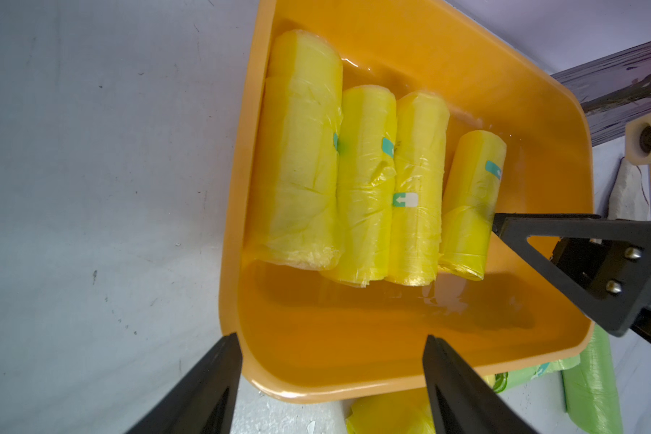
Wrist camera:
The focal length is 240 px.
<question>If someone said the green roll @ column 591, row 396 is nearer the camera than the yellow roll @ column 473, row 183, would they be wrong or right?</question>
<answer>wrong</answer>
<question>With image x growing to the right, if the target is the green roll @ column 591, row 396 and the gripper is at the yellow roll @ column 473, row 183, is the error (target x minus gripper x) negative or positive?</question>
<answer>positive</answer>
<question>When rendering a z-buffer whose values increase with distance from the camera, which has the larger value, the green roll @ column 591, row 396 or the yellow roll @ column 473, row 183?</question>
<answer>the green roll</answer>
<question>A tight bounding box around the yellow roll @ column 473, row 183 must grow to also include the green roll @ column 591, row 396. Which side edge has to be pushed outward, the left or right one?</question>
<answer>right</answer>
